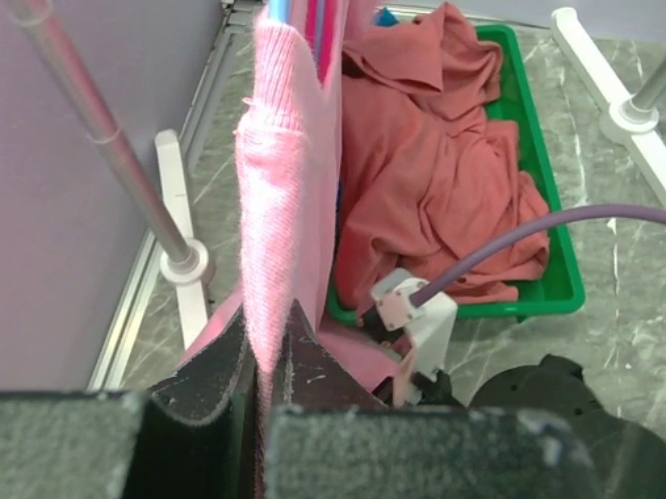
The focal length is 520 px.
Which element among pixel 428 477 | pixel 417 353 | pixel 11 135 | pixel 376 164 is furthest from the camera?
pixel 376 164

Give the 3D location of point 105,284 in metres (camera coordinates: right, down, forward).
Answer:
(-0.262, 0.040, 0.575)

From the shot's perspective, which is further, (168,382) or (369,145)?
(369,145)

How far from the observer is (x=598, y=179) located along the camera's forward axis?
0.625m

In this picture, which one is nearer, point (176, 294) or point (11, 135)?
point (11, 135)

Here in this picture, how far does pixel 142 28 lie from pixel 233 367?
577 millimetres

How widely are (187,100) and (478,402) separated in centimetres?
61.8

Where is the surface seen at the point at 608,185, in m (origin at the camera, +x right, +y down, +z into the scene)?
(0.322, -0.075, 0.621)

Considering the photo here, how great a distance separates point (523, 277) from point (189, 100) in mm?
503

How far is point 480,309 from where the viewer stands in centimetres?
49.7

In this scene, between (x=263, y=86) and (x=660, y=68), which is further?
(x=660, y=68)

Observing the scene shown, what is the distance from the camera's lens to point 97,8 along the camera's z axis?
0.473 m

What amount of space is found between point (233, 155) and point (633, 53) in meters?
0.548

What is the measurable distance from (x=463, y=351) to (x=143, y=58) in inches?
18.95

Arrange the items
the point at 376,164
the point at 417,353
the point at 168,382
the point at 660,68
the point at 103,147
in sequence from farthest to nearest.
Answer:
1. the point at 660,68
2. the point at 376,164
3. the point at 103,147
4. the point at 417,353
5. the point at 168,382

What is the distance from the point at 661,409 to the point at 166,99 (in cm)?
65.1

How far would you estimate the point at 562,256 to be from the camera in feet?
1.712

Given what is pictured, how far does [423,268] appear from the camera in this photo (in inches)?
20.28

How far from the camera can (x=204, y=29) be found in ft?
2.407

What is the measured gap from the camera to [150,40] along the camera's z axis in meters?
0.582

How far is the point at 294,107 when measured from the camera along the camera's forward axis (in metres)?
0.096

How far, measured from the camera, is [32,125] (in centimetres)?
41.5

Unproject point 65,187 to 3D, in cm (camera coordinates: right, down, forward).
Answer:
(-25.6, -6.0, 47.3)
